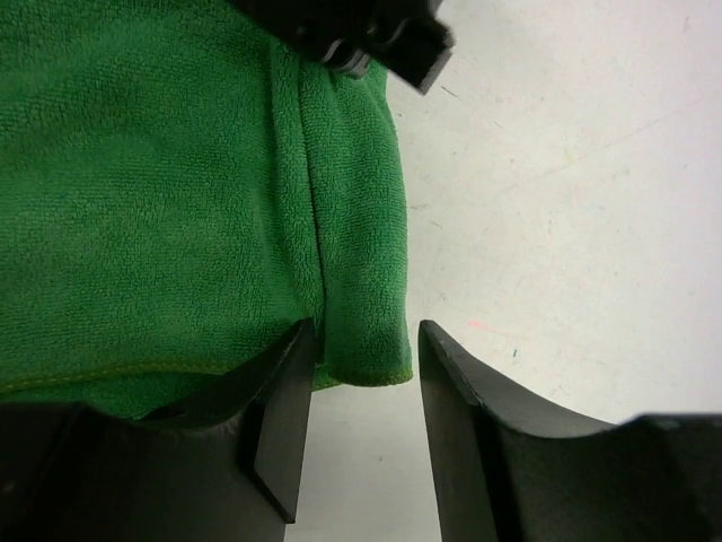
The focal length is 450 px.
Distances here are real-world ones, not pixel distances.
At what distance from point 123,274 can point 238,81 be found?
0.075 metres

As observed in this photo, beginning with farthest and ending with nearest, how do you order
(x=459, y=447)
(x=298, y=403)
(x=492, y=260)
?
(x=492, y=260) > (x=298, y=403) > (x=459, y=447)

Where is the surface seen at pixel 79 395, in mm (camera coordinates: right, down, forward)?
(-93, 38, 140)

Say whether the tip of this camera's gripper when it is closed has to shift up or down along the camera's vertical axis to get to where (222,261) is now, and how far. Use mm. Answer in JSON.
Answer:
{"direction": "up", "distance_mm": 24}

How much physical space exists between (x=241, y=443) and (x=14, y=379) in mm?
112

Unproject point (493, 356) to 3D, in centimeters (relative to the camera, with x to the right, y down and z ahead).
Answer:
(6.7, 4.2, 24.0)

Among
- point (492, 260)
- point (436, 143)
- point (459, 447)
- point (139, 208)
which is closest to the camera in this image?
point (459, 447)

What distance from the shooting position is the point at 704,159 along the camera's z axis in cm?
33.7

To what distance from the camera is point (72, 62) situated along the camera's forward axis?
130 mm

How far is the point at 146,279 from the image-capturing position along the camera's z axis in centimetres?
14.6

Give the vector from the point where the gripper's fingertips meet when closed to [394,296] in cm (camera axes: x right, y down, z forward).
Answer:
(1.0, -1.2, 0.1)

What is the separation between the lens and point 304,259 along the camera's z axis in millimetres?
155

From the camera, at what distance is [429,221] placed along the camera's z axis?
0.696ft

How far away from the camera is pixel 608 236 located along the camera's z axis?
283 millimetres

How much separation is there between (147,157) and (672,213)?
34.3cm

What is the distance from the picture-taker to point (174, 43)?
0.141 metres

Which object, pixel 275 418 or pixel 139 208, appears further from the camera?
pixel 139 208

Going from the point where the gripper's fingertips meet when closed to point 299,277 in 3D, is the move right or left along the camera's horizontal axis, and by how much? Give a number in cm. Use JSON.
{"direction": "left", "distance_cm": 2.3}

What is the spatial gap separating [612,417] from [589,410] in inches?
1.07

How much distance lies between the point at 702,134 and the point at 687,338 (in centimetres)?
15.6

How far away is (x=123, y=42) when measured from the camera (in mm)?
135

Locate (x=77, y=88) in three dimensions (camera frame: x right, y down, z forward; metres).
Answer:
(-0.088, -0.057, 0.132)

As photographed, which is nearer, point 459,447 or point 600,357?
point 459,447

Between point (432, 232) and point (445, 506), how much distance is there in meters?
0.135

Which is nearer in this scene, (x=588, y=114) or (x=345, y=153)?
(x=345, y=153)

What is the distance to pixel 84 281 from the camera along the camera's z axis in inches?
5.46

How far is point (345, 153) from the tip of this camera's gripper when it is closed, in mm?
62
